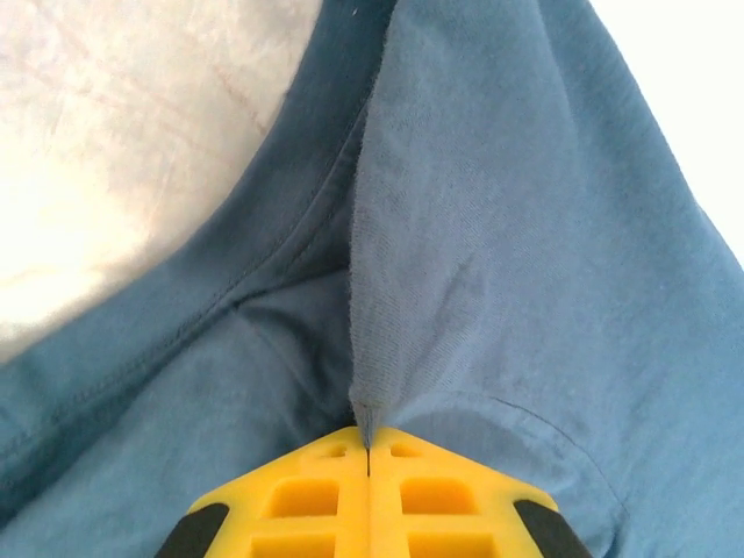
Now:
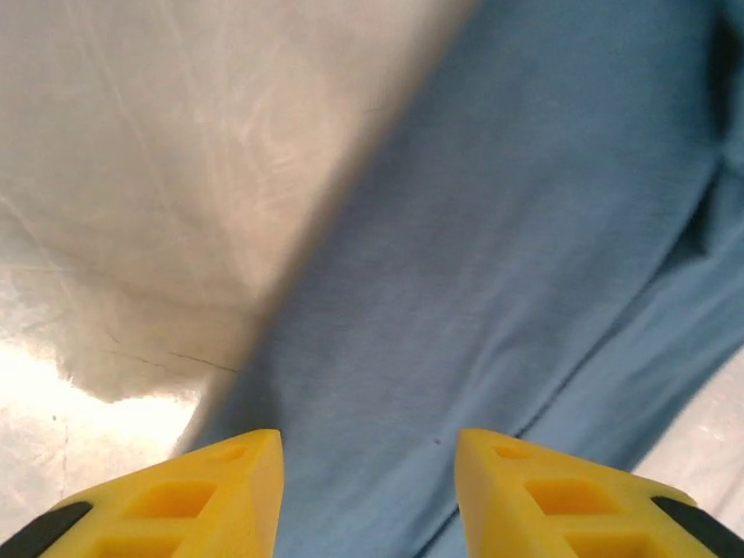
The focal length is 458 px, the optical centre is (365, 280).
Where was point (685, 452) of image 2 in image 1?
out of view
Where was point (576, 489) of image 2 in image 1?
on the gripper
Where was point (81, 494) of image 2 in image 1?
on the gripper
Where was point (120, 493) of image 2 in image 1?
on the gripper
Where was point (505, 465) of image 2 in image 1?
on the gripper
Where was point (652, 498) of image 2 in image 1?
on the gripper
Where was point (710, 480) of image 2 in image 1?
out of view
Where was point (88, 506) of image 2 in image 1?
on the gripper
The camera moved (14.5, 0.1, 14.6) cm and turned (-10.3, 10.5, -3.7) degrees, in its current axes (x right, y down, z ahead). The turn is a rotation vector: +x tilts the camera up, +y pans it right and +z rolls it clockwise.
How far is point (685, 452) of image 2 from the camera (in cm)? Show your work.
In image 1: out of view, so can't triangulate
Depth ~ 30.7 cm
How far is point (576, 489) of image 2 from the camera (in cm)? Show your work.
In image 1: it moves with the camera, so can't triangulate
Depth ~ 7.1 cm
